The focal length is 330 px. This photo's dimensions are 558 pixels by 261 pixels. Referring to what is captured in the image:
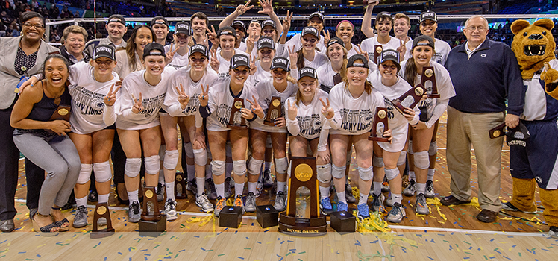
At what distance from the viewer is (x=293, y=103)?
3188 millimetres

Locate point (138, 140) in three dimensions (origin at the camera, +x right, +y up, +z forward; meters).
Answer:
(-1.35, -0.10, 3.22)

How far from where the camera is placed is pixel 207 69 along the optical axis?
349 centimetres

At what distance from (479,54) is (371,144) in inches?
55.9

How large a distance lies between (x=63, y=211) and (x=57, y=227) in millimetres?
546

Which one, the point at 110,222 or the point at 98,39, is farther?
the point at 98,39

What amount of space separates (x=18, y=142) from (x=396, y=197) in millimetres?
3500

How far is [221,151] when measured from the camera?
11.3ft

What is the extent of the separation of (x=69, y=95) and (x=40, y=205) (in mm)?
1020

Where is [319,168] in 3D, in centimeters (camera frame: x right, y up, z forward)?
(41, -38, 334)

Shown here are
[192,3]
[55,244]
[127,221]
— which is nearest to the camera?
[55,244]

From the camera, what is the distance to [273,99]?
325 centimetres

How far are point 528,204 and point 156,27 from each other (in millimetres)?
4541

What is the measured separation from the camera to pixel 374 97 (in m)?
3.21

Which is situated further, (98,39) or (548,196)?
(98,39)

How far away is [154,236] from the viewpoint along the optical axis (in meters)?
2.94

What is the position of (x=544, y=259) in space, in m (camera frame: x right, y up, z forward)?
(2.05, -1.00, 2.59)

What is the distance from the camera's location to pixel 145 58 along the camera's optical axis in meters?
3.09

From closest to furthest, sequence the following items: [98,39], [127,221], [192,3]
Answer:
[127,221] < [98,39] < [192,3]

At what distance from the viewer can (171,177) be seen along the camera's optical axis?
346 cm

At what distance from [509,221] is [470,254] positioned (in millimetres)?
982

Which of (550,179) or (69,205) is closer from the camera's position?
(550,179)

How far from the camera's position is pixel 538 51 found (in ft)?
10.0
